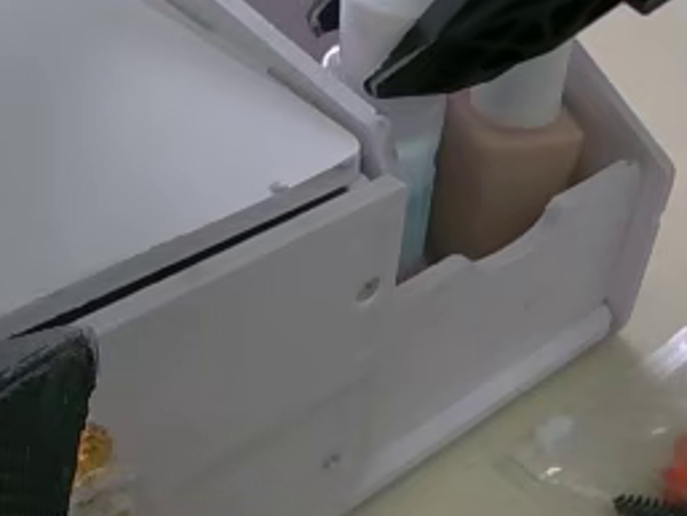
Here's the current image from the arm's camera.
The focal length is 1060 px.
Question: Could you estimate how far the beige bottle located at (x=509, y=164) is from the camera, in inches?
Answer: Approx. 11 in.

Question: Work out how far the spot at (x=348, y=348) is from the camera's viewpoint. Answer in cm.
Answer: Approx. 22 cm.

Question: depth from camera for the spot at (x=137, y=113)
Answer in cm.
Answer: Approx. 20 cm.

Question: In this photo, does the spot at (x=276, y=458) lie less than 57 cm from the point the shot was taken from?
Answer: Yep.

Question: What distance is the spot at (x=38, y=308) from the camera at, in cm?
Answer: Approx. 16 cm.

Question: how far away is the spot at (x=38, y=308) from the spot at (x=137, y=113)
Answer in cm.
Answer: Approx. 5 cm.

